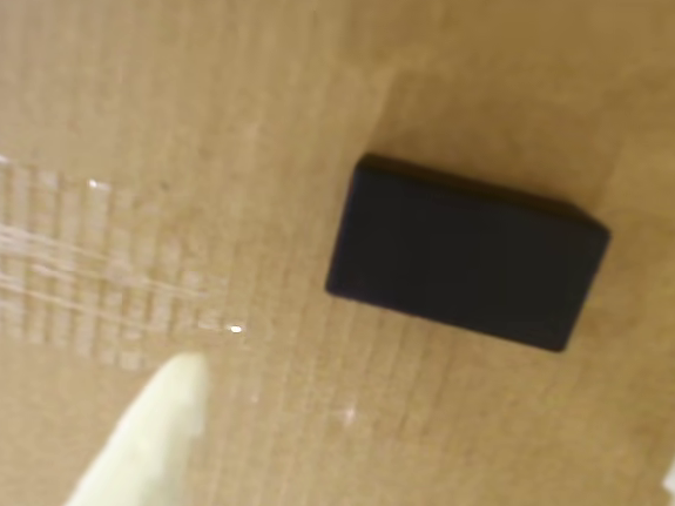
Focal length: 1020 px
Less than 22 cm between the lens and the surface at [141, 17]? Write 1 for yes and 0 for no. 1
